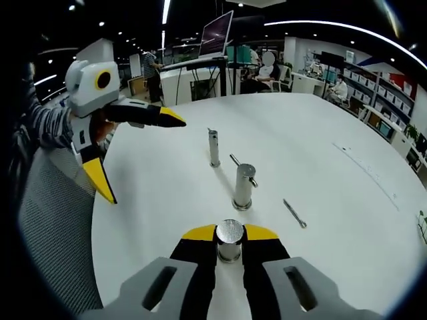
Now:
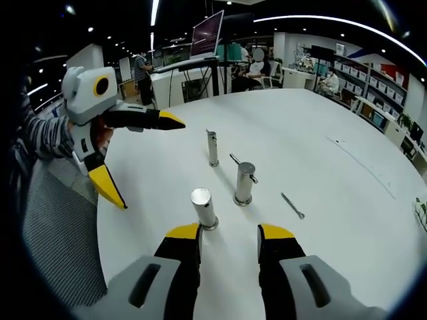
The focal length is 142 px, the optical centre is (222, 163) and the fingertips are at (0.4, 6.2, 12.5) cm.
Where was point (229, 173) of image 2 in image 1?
[229, 175]
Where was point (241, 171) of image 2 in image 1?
[240, 173]
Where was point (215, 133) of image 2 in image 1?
[216, 132]
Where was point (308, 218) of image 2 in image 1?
[310, 227]
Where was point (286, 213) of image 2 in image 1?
[286, 221]
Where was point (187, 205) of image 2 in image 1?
[184, 205]
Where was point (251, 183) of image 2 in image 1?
[250, 186]
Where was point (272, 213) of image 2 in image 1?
[272, 220]
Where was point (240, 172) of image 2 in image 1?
[239, 174]
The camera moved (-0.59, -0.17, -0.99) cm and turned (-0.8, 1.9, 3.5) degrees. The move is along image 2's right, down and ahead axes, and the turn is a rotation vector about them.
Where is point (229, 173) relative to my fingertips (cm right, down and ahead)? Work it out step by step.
Match in image 1: (229, 175)
Lens distortion: small
Without the rotation = (229, 175) rotated by (0.8, -1.9, -3.5) degrees = (225, 173)
Shift in x = 225 - 229 = -4 px, too small to triangulate
Estimated depth ≈ 23.5 cm
Right of the camera = (x - centre x) * depth / focal length = (229 - 222) * 23.5 / 142 = 1.2 cm
Down from the camera = (y - centre y) * depth / focal length = (173 - 163) * 23.5 / 142 = 1.7 cm
Offset = (right, down, depth) - fingertips = (1.2, 1.7, 23.5) - (0.4, 6.2, 12.5) = (0.8, -4.5, 11.0) cm
Would the fingertips close on that exact spot? no
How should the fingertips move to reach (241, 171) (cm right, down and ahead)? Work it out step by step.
Match in image 1: (240, 173)
Lens distortion: small
Without the rotation = (240, 173) rotated by (0.8, -1.9, -3.5) degrees = (236, 170)
Shift in x = 236 - 241 = -5 px, too small to triangulate
Estimated depth ≈ 15.1 cm
Right of the camera = (x - centre x) * depth / focal length = (241 - 222) * 15.1 / 142 = 2.0 cm
Down from the camera = (y - centre y) * depth / focal length = (171 - 163) * 15.1 / 142 = 0.9 cm
Offset = (right, down, depth) - fingertips = (2.0, 0.9, 15.1) - (0.4, 6.2, 12.5) = (1.6, -5.3, 2.6) cm
Would the fingertips close on that exact spot? no
